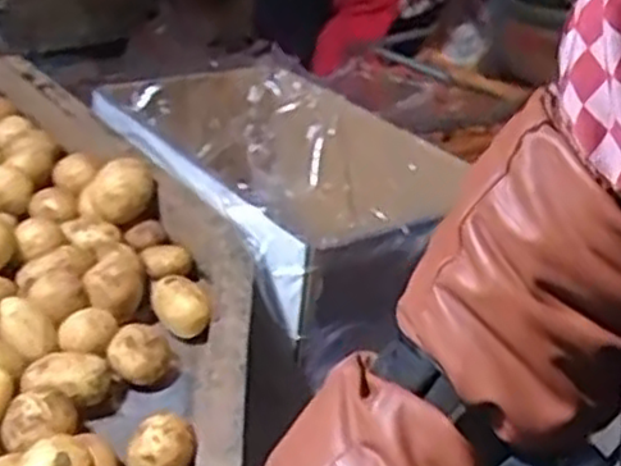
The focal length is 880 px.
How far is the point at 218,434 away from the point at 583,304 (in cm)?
24.8

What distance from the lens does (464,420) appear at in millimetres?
405

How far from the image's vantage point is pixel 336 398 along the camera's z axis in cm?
44.1

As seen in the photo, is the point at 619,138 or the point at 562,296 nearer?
the point at 619,138

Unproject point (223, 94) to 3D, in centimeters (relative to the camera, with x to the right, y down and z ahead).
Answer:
(-10.6, -16.9, 106.7)

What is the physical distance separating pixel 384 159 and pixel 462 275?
0.655 meters

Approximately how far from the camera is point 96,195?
2.495 ft

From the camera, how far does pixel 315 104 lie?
1020 mm

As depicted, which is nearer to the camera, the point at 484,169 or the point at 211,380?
the point at 484,169

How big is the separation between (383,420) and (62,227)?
1.412 feet

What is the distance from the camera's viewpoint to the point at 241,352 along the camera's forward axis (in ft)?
1.971

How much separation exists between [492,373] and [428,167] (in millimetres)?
571

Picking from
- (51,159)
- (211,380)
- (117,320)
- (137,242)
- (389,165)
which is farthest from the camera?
(389,165)

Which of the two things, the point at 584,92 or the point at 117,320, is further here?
the point at 117,320

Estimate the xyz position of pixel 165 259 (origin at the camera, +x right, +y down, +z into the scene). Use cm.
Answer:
(-12.1, 2.2, 73.9)

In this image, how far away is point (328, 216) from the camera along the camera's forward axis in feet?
3.317

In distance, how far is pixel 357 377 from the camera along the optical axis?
43.7 cm

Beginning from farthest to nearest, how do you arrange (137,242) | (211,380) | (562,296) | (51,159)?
(51,159) > (137,242) > (211,380) > (562,296)

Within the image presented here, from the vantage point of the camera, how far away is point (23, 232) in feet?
2.345

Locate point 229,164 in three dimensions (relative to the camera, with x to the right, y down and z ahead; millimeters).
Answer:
(-103, -88, 1124)

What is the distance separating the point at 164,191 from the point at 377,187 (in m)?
0.344

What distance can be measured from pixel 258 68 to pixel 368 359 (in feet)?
2.365

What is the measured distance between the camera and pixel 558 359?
0.390 m
